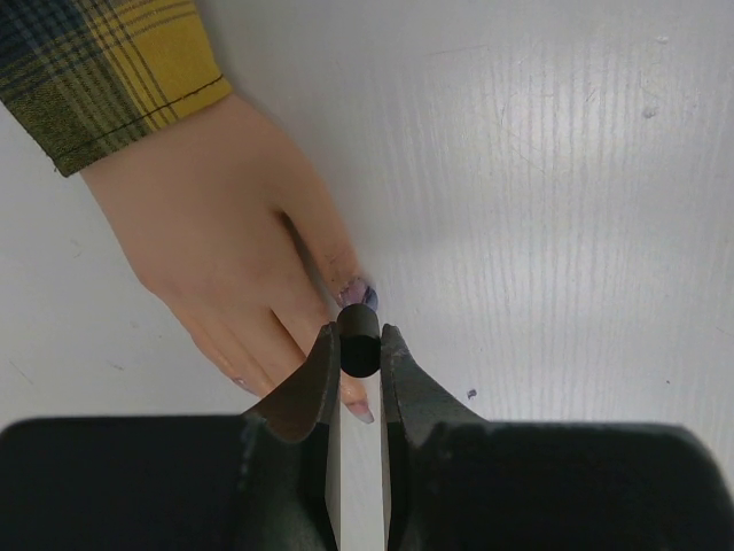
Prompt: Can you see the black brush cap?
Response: Yep.

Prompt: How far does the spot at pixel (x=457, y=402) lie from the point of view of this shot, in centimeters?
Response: 8.4 cm.

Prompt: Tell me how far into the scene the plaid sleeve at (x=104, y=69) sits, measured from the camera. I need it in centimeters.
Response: 13.4 cm.

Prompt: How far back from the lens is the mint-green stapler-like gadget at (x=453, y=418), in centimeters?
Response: I can't tell, because I don't see any mint-green stapler-like gadget.

